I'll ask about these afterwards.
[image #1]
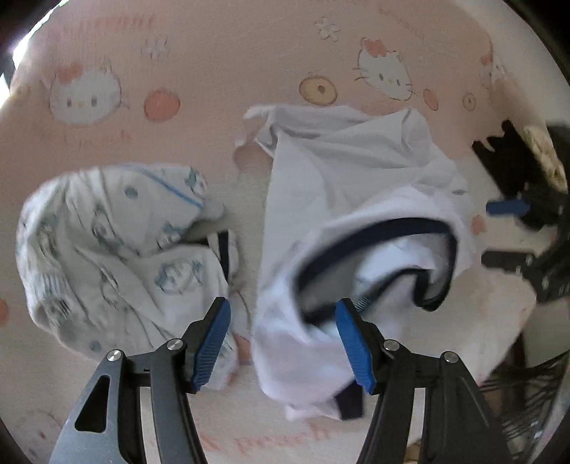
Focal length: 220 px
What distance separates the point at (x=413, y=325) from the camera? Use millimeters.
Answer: 203 mm
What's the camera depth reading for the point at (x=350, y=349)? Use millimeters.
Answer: 86 mm
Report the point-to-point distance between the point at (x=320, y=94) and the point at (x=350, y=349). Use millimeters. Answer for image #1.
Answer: 370 mm
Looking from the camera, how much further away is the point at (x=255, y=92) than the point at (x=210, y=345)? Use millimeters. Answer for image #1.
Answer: 206 mm
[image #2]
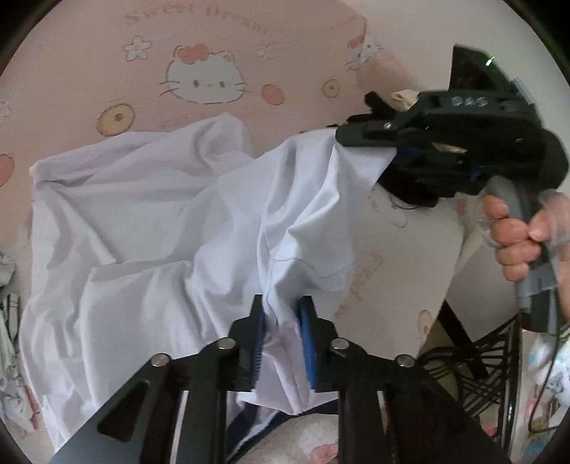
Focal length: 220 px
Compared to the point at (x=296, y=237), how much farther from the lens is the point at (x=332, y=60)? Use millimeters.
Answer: 351 mm
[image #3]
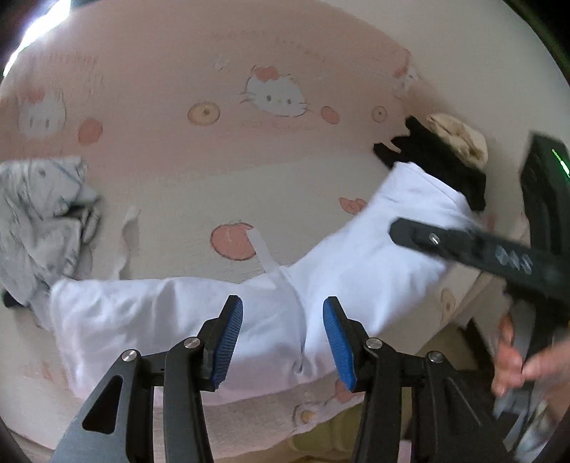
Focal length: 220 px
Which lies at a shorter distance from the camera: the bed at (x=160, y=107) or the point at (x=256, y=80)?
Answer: The bed at (x=160, y=107)
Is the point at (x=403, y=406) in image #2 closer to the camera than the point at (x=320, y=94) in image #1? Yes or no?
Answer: Yes
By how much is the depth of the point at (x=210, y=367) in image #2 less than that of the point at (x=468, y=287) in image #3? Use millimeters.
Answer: 250 mm
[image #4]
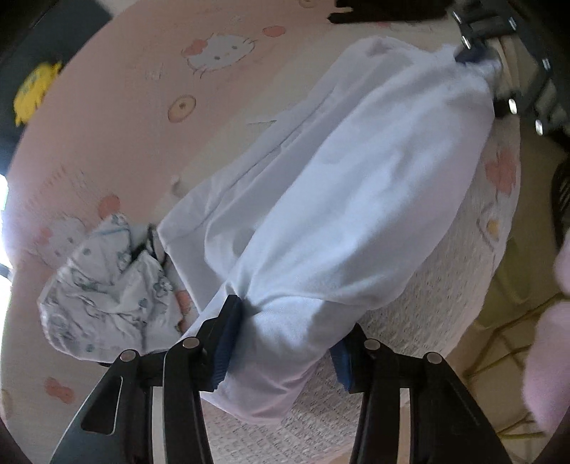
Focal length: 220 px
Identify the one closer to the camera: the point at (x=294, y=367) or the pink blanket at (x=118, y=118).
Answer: The point at (x=294, y=367)
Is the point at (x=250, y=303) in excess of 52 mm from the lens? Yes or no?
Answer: Yes
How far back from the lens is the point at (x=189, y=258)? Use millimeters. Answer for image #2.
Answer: 195 mm
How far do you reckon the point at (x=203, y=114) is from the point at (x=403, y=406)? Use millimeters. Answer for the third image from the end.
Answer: 428 mm
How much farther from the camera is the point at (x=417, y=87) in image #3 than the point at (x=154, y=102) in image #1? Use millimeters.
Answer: 262 mm
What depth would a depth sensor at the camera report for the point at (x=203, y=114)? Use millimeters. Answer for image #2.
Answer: 321 mm
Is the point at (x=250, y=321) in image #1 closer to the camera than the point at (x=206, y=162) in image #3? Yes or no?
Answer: Yes
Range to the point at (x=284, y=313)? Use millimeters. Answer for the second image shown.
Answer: 101 mm
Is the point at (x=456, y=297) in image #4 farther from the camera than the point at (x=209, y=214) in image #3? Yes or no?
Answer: No
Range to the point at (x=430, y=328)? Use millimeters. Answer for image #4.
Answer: 101 mm
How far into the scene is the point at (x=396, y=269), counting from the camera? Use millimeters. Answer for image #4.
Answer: 79 mm
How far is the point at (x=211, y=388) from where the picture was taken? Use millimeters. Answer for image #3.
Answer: 60 mm
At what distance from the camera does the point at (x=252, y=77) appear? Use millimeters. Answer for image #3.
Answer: 390 mm
